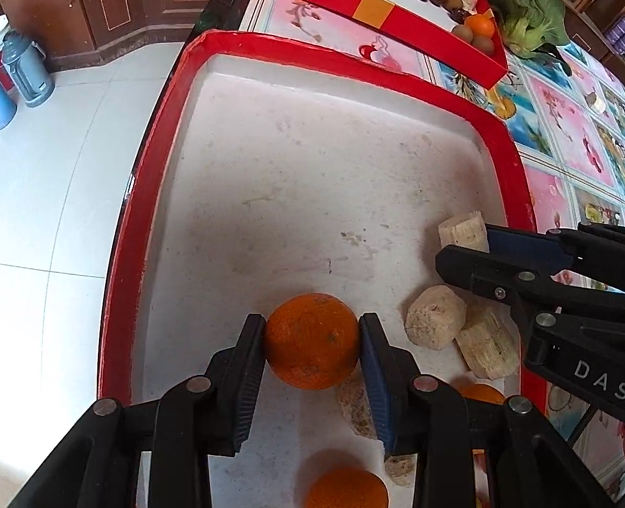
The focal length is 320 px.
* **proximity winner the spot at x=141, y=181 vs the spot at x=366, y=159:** The spot at x=141, y=181.
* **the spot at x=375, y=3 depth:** 191 mm.
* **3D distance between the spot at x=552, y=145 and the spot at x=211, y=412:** 341 mm.
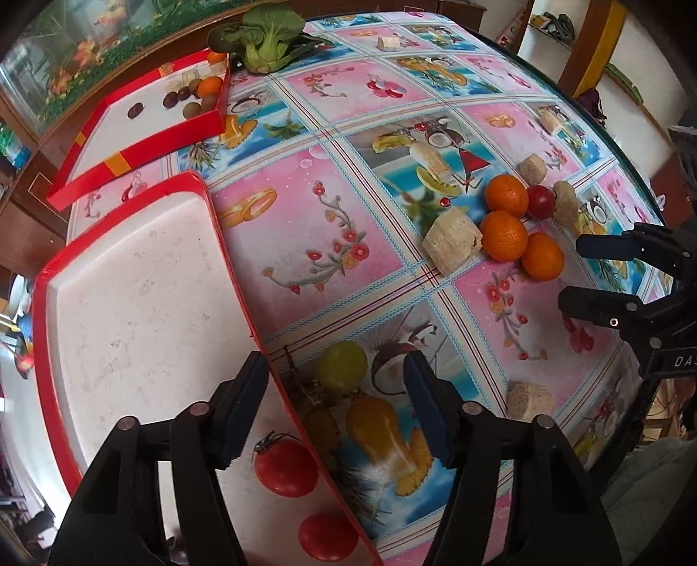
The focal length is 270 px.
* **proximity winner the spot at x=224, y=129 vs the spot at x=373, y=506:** The spot at x=373, y=506.
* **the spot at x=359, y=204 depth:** 183 mm.
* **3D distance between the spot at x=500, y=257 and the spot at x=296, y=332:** 139 mm.
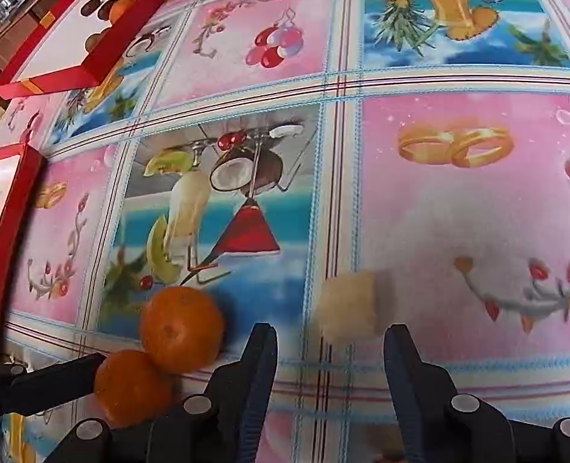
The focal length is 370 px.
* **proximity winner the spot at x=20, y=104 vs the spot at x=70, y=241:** The spot at x=70, y=241.
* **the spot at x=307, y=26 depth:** 220 mm.
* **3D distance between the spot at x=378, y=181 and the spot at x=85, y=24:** 442 mm.
